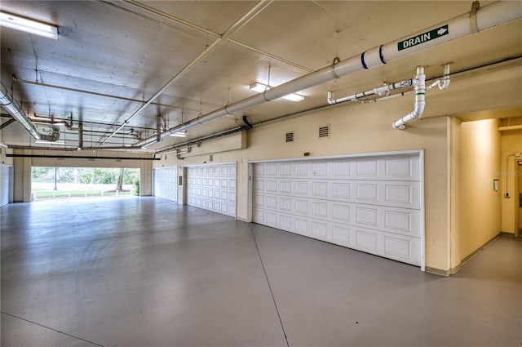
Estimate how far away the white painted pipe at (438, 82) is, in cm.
300.8
